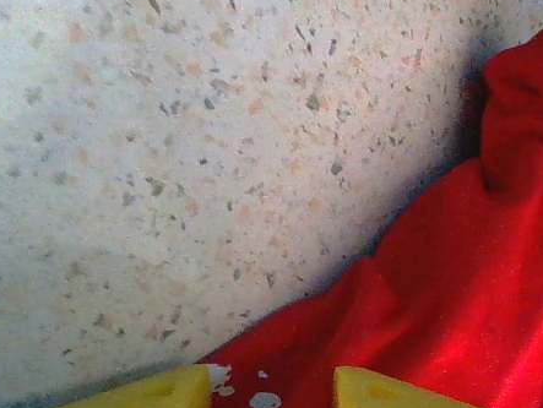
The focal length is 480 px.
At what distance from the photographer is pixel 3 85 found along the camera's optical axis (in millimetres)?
66

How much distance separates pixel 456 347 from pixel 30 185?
9.2cm

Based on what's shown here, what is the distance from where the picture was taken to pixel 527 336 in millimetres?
113

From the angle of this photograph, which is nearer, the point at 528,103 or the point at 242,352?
the point at 242,352

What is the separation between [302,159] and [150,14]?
1.74 inches

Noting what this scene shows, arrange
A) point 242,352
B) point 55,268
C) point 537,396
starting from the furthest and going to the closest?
point 537,396
point 242,352
point 55,268

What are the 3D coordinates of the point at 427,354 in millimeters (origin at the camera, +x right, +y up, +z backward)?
(34, -33, -103)

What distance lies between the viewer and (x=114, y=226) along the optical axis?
7.9 cm

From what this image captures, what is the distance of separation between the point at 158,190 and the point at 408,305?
0.06 metres

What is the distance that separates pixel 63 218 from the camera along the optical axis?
0.07m

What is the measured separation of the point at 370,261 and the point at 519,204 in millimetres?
39

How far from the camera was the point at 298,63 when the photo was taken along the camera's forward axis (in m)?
0.10

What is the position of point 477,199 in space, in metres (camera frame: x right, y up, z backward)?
(0.054, 0.001, -0.125)

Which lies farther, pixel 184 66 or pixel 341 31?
pixel 341 31

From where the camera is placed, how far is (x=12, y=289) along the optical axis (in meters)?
0.07

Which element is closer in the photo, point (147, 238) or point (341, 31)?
point (147, 238)

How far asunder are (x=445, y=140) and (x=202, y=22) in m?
0.09

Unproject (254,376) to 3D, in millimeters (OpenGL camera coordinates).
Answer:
(-4, -35, -97)

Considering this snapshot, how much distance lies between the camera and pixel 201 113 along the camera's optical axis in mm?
88

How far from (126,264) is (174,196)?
0.01m

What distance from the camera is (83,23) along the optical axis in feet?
0.24

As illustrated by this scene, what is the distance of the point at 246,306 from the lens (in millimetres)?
101

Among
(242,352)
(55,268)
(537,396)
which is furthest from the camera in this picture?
(537,396)
